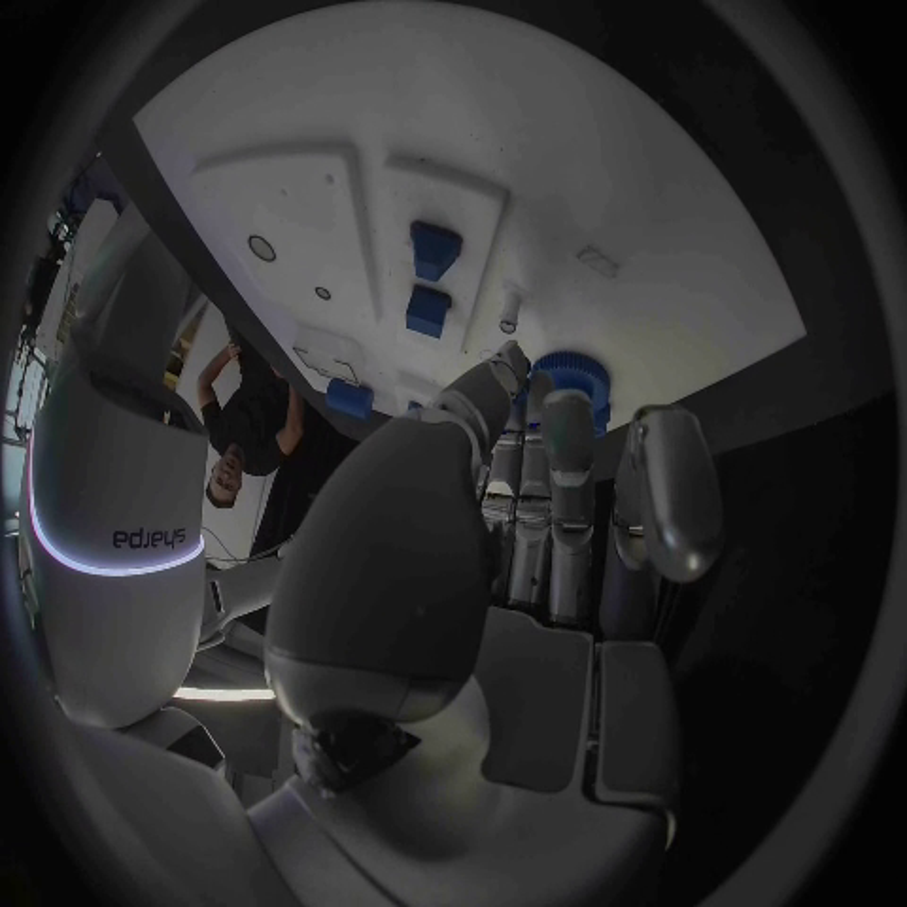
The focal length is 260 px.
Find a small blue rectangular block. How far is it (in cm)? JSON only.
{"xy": [426, 310], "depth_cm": 12.7}
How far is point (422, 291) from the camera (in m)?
0.13
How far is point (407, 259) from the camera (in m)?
0.12
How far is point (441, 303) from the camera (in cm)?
12.9
